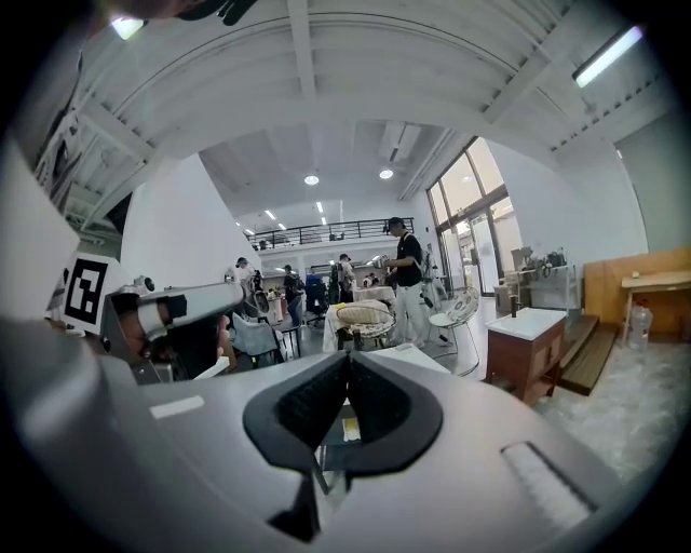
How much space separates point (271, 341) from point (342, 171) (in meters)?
6.959

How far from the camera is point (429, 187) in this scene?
5.997m

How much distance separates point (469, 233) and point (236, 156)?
27.843ft

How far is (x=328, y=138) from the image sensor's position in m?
4.600

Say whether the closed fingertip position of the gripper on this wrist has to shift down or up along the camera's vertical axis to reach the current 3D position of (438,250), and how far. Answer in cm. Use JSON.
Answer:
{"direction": "up", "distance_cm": 90.3}

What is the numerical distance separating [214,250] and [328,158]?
17.064 feet

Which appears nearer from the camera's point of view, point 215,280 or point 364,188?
point 215,280

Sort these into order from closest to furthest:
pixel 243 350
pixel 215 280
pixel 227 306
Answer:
pixel 227 306, pixel 243 350, pixel 215 280

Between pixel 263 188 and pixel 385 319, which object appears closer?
pixel 385 319

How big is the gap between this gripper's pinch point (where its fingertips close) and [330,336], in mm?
1575

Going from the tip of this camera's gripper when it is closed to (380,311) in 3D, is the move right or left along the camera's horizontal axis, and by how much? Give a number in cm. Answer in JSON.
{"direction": "right", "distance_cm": 32.3}

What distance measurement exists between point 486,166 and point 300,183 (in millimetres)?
6874

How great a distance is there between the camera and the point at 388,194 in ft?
24.216

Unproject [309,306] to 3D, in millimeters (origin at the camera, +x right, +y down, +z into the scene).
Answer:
(-1022, 873, 3968)

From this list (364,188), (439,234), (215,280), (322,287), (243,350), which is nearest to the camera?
(243,350)

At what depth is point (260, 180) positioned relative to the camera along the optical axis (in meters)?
6.055

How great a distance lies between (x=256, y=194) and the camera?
655.6cm

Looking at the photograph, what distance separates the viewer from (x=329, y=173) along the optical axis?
6.303 metres

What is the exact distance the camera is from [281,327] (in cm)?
209.5

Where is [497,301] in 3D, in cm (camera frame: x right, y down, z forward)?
(306.0, 63.0, 265.5)

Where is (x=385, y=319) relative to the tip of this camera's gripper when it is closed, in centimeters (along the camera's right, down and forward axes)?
(38.1, 43.9, 151.1)

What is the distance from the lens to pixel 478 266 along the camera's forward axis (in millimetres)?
4159

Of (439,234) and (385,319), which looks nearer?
(385,319)

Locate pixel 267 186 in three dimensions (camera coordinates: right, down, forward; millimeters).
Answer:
(-3758, -3883, 6410)

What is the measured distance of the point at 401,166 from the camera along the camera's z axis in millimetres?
5914

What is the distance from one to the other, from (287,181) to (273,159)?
1.340 metres

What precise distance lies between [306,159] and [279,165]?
1.135 metres
